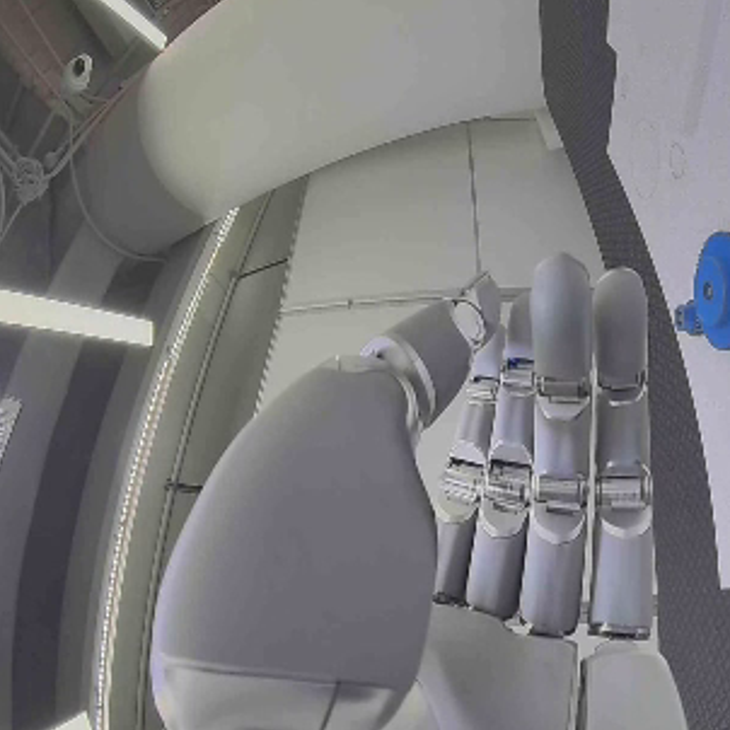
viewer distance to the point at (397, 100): 123.9 centimetres
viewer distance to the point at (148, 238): 170.7 centimetres
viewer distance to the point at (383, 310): 120.6 centimetres
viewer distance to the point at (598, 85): 28.9 centimetres
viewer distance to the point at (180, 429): 157.2 centimetres
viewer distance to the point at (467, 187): 129.7 centimetres
